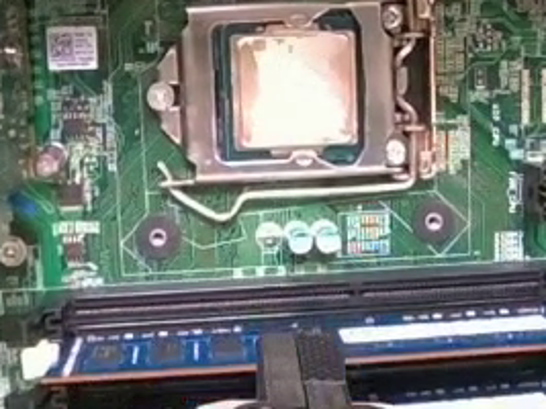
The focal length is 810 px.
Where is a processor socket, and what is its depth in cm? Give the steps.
Location: (275, 93)
Edges: (147, 95), (433, 83)
Size in pixels = √((433 - 147)² + (95 - 83)²) = 286 px
True size ≈ 7.6 cm
Depth = focal length · true size / size in pixels = 810 · 7.6 / 286 = 21.5 cm
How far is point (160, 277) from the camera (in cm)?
21.8
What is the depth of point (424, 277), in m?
0.218
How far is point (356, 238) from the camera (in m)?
0.220
